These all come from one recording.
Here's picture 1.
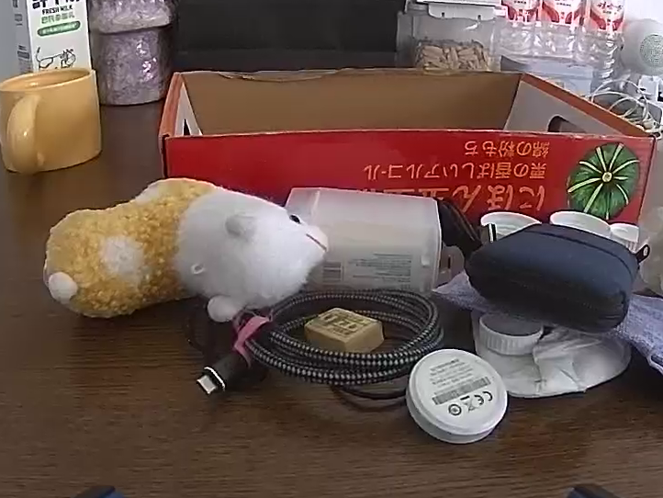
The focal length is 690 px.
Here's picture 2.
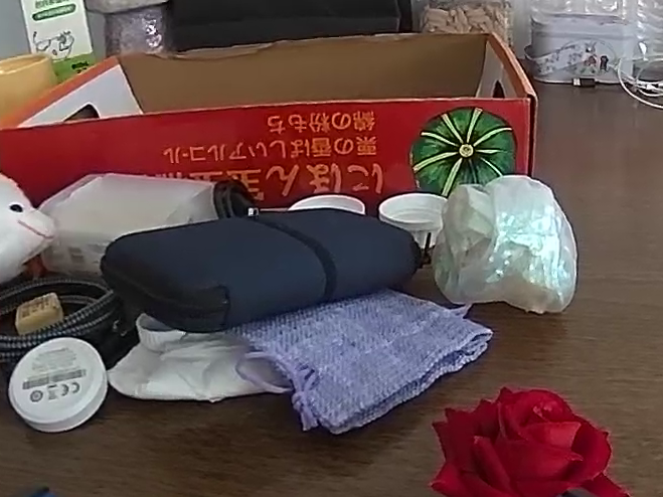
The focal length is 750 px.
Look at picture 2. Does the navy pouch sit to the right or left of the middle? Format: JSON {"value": "left"}
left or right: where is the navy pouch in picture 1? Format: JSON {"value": "right"}
